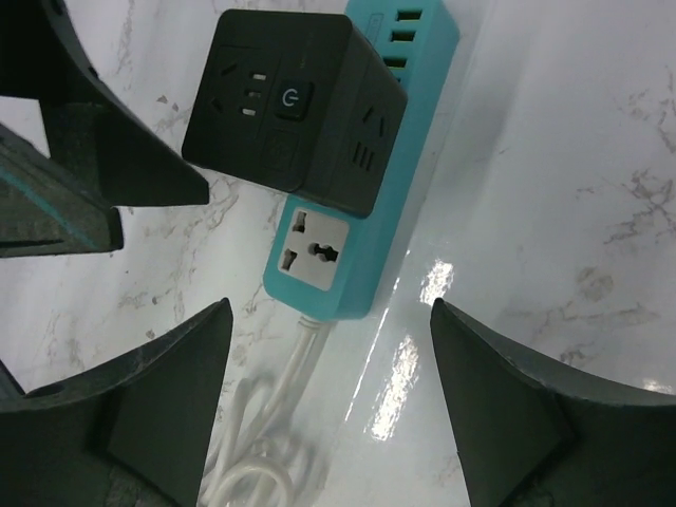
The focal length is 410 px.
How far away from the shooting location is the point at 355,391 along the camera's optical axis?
0.21 metres

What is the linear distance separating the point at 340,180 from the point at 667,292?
126 millimetres

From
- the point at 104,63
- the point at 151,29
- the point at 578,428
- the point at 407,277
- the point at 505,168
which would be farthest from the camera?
the point at 104,63

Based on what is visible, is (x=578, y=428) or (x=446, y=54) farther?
(x=446, y=54)

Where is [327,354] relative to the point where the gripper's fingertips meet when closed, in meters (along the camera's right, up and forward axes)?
(-0.003, -0.033, 0.074)

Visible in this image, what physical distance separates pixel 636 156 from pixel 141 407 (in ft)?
0.61

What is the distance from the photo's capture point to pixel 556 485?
0.07 metres

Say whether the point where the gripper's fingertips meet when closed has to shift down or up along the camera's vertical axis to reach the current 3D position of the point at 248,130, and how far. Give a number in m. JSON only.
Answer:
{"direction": "up", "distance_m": 0.063}

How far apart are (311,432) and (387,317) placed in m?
0.08

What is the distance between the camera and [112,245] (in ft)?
0.39

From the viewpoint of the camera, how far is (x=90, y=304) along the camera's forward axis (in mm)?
355

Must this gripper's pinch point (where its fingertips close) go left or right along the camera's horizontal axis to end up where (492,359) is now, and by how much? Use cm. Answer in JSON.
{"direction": "right", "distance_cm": 3.7}

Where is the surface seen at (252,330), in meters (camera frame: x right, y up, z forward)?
(-0.051, -0.046, 0.253)

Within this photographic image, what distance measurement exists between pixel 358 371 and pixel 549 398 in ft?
0.49

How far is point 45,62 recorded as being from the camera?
18.5cm

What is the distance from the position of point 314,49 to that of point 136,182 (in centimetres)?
11.7

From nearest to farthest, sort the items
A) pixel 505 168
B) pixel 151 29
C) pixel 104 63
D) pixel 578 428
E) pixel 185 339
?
pixel 578 428 → pixel 185 339 → pixel 505 168 → pixel 151 29 → pixel 104 63

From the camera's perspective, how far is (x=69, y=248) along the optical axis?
11.6 cm

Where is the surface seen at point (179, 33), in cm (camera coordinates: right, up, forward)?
(-12.4, 17.5, 32.3)

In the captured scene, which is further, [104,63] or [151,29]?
[104,63]

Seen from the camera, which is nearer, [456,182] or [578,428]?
[578,428]

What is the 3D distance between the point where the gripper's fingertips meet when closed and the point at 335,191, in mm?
44

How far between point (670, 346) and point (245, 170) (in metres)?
0.16

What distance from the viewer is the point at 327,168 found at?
0.14m

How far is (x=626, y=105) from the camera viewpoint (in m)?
0.16

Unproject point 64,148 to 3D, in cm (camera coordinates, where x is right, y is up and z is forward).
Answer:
(-13.0, 5.1, 19.5)

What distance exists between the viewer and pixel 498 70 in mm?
189
